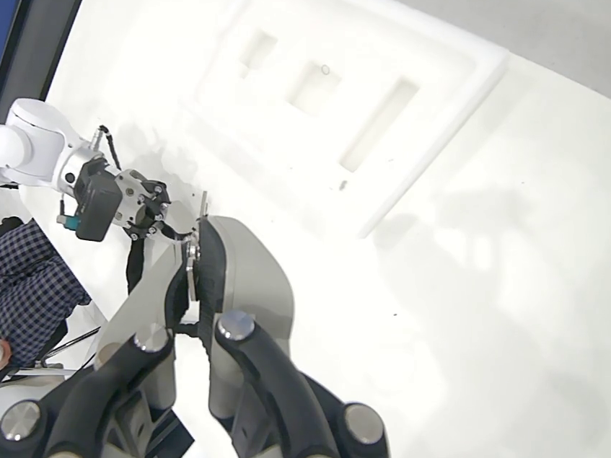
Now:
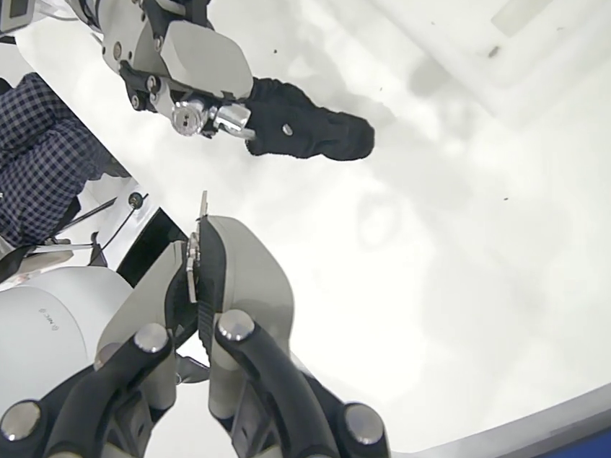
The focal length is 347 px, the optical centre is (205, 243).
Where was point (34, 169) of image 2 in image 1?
[28, 294]
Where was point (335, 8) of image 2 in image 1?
[233, 160]
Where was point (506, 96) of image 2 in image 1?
[359, 220]
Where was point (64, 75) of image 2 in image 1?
[49, 215]
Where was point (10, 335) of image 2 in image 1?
out of view
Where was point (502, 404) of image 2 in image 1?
out of view
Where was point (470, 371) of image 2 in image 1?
out of view
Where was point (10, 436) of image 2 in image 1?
on the gripper
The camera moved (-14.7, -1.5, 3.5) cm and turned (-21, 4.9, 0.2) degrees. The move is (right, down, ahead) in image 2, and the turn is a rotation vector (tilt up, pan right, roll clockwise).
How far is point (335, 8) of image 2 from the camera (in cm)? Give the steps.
Match in image 1: (233, 160)
Lens distortion: too large to triangulate
Depth ≈ 36.8 cm
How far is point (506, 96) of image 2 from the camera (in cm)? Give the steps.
Match in image 1: (359, 220)
Lens distortion: too large to triangulate
Depth ≈ 28.8 cm
